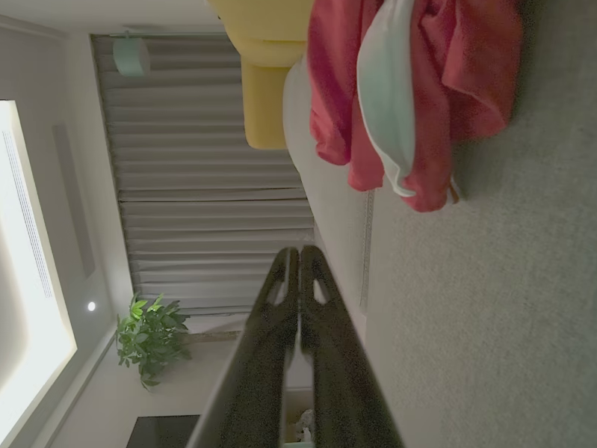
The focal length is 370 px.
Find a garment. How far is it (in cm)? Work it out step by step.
Pixel: (383, 65)
Endpoints: (357, 60), (409, 63)
Apparent size = sqrt((409 - 357)**2 + (63 - 60)**2) = 52 px
Real size ~ 2.3 cm
Depth = focal length * real size / apparent size = 370 * 2.3 / 52 = 16.4 cm
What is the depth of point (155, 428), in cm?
279.8
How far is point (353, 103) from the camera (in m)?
0.203
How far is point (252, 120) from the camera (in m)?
2.791
